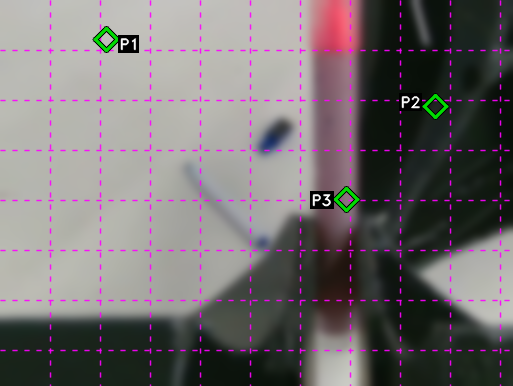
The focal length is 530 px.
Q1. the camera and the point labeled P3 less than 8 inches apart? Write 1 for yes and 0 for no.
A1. 1

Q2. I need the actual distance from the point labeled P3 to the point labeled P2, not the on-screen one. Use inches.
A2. 2.2 inches

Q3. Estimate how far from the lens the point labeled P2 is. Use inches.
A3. 6.3 inches

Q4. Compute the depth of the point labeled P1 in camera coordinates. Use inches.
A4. 18.0 inches

